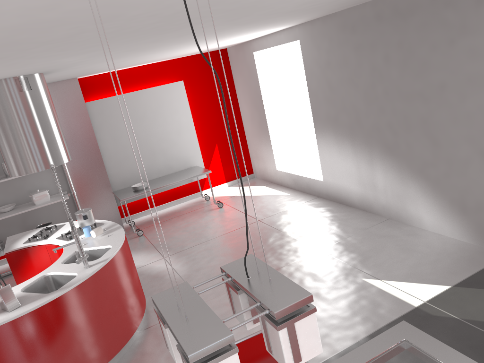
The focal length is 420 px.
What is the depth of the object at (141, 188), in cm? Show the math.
Edges: (132, 188), (148, 187)
Actual span ~ 26.7 cm
Span in the image = sqrt((148 - 132)**2 + (188 - 187)**2) = 16 px
Distance = focal length * actual span / span in the image = 420 * 26.7 / 16 = 700.9 cm
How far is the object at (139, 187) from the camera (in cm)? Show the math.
Edges: (132, 189), (147, 184)
Actual span ~ 26.2 cm
Span in the image = sqrt((147 - 132)**2 + (189 - 184)**2) = 16 px
Distance = focal length * actual span / span in the image = 420 * 26.2 / 16 = 687.8 cm
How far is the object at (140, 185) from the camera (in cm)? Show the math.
Edges: (131, 186), (147, 185)
Actual span ~ 26.4 cm
Span in the image = sqrt((147 - 131)**2 + (186 - 185)**2) = 16 px
Distance = focal length * actual span / span in the image = 420 * 26.4 / 16 = 693.0 cm
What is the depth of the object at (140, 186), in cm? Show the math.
Edges: (131, 187), (147, 184)
Actual span ~ 26.3 cm
Span in the image = sqrt((147 - 131)**2 + (187 - 184)**2) = 16 px
Distance = focal length * actual span / span in the image = 420 * 26.3 / 16 = 690.4 cm
